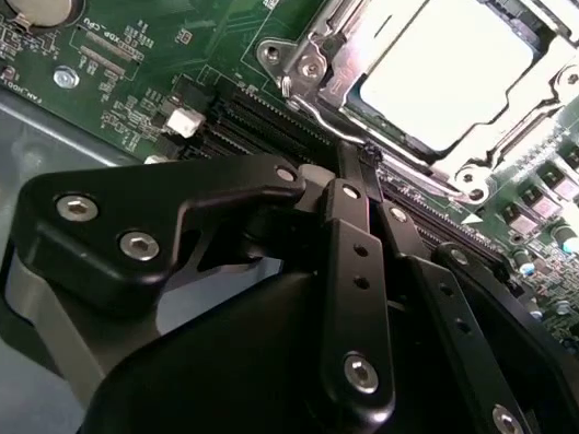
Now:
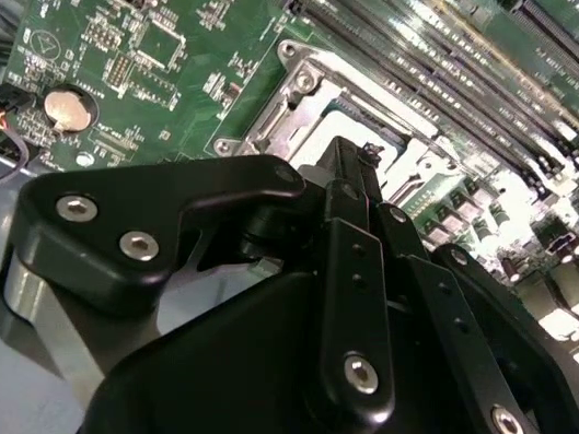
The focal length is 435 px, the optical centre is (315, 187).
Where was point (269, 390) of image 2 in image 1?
on the gripper
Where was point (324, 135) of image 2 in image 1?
[426, 29]
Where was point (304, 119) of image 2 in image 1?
[401, 0]
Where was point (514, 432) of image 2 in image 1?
on the gripper
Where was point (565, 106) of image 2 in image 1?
out of view
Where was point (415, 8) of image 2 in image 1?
out of view
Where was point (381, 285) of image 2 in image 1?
on the gripper
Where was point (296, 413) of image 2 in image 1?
on the gripper
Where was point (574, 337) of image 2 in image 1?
out of view
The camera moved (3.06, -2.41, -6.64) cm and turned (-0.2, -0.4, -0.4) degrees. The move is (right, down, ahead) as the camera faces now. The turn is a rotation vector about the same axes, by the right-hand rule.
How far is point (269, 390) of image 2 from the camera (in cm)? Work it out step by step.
Same point in image 1: it moves with the camera, so can't triangulate
Depth by eye ≈ 6.2 cm
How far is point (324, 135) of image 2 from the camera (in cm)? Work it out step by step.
Same point in image 1: (426, 29)
Lens distortion: small
With the camera's turn undone = (426, 29) rotated by (0.2, 0.4, 0.4) degrees = (430, 28)
Disparity in y = 28 - 135 = -107 px
Pixels from centre = 28 - 187 = -159 px
Depth = (focal length × move down - pixels from centre × move ahead) / disparity = (435 × (-2.41) - (-159) × (-6.64)) / (-107) = (-1048.35 - 1055.76) / (-107) = -2104.11 / (-107) = 19.7 cm
